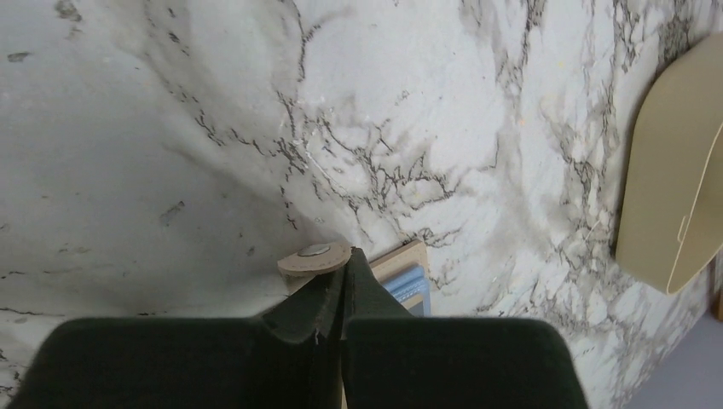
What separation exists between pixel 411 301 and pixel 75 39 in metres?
0.158

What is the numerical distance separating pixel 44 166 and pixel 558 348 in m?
0.115

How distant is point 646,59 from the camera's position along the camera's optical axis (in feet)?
0.686

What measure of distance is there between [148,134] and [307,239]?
2.51 inches

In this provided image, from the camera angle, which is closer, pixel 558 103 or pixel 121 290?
pixel 121 290

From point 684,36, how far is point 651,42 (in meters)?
0.036

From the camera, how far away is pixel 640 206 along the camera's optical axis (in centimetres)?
25.1

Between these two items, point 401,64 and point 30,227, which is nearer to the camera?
point 30,227

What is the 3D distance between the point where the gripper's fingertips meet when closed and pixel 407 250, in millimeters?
33

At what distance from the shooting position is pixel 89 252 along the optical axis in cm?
10.3

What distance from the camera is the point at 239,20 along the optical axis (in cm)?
9.8

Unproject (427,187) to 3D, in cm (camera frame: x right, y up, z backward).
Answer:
(2.7, 0.9, -16.1)

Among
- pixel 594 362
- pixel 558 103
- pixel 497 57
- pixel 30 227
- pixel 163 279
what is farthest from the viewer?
pixel 594 362

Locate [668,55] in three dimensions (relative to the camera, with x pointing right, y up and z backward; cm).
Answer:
(18.3, 9.2, -22.0)

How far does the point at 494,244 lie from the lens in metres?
0.207

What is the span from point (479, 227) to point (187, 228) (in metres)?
0.140

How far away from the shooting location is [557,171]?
210 millimetres

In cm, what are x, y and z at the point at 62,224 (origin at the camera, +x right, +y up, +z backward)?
(-8.1, -0.4, -9.7)

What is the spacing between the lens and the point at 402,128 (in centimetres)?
14.1

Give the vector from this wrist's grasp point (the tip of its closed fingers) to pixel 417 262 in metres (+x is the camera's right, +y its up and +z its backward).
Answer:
(0.032, -0.007, -0.027)

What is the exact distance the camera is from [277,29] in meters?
0.104

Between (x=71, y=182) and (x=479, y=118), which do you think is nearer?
(x=71, y=182)

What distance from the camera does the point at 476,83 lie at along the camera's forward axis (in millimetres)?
151

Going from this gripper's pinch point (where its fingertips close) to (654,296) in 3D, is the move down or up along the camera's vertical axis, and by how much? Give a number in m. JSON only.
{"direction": "down", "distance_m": 0.085}

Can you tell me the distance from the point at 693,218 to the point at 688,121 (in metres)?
0.173

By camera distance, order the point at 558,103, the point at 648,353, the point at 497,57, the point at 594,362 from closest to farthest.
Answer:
the point at 497,57 → the point at 558,103 → the point at 594,362 → the point at 648,353

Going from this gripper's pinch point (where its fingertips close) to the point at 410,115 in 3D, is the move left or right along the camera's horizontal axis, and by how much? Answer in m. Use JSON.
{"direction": "right", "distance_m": 0.025}
